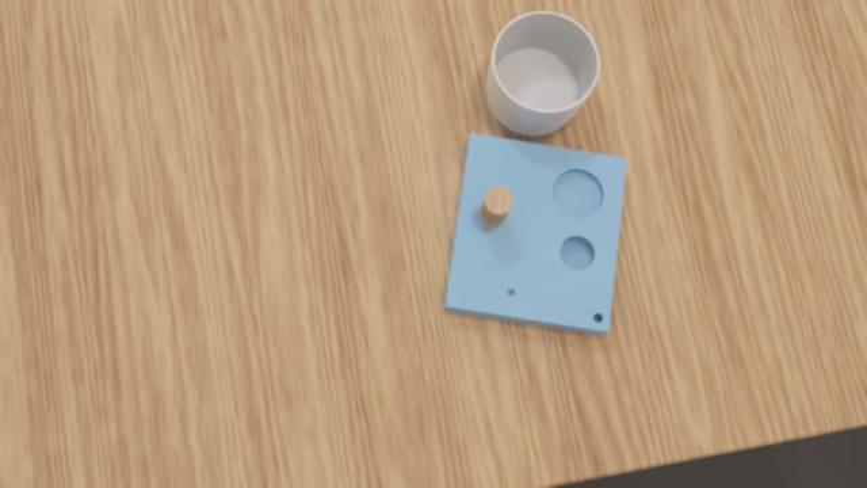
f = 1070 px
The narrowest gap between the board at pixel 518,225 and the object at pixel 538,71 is 1 cm.
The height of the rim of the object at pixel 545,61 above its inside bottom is 5 cm.
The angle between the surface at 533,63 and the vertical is 90°.
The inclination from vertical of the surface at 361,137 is 90°.
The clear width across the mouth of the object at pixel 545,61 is 7 cm.
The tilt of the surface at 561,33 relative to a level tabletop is 88°.
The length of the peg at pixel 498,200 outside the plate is 4 cm.
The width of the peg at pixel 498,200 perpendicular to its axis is 2 cm.
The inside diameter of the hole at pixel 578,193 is 4 cm.
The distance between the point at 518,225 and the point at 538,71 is 13 cm.
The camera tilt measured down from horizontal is 76°.
